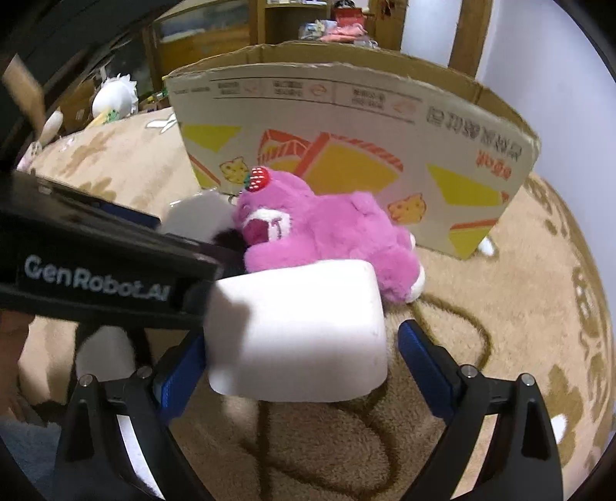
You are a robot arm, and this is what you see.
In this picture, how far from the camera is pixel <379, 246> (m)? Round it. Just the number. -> 0.11
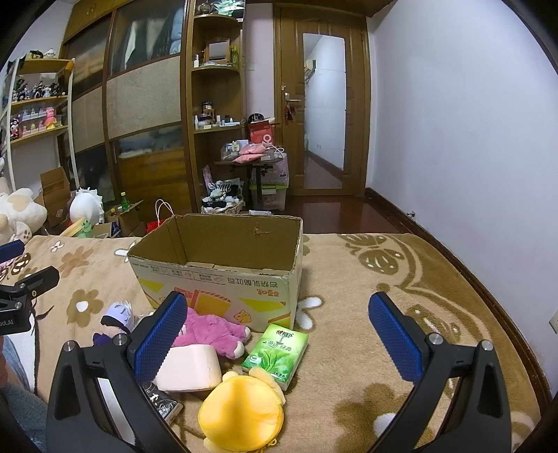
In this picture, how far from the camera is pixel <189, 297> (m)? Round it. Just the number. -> 0.26
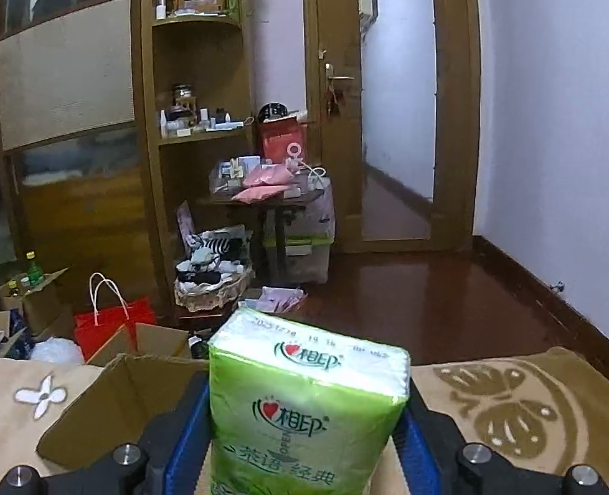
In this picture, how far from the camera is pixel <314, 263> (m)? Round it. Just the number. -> 1.64
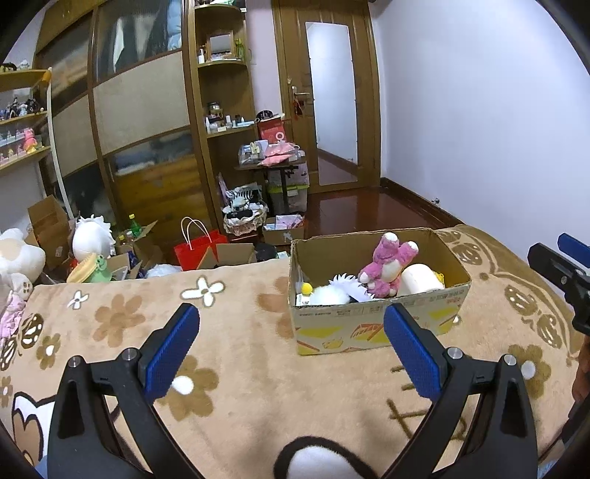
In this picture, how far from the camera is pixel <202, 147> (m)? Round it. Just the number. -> 1.12
